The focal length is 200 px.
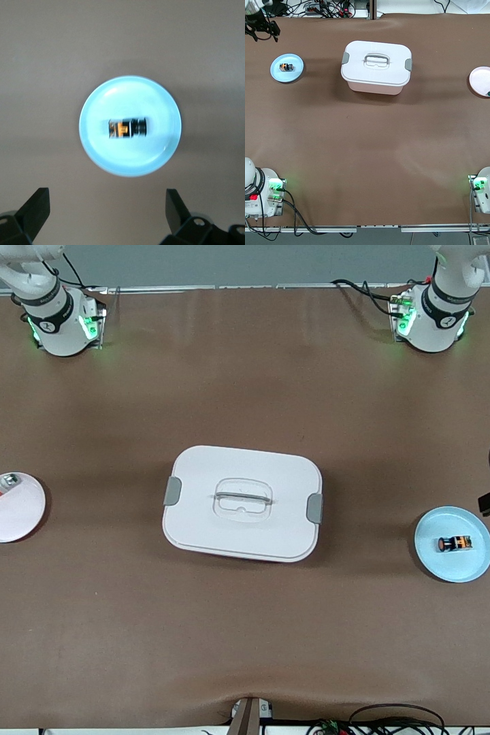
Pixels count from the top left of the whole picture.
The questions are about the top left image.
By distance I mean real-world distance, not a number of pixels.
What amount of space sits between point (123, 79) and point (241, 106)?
0.721ft

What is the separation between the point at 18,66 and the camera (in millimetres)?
368

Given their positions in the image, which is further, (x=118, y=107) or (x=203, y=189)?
(x=203, y=189)

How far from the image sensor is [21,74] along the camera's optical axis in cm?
37.1

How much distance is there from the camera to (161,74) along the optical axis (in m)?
0.358

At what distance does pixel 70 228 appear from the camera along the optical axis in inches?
16.75

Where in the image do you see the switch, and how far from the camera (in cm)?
(127, 128), 34.0 cm

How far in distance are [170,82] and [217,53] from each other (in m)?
0.094

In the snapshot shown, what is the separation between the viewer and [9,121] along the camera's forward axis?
15.31 inches

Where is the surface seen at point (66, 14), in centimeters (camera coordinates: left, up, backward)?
(9.9, 19.0, -34.7)

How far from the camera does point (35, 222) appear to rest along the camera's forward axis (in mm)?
125

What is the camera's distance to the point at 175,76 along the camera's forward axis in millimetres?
357

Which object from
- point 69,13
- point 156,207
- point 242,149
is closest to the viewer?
point 69,13

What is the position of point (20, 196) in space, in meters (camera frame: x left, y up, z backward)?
(0.219, -0.159, -0.418)

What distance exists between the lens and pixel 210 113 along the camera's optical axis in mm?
366

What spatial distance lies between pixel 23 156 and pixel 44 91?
0.462 feet

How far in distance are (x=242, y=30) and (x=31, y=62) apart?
37.7cm

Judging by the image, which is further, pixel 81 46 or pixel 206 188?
pixel 206 188
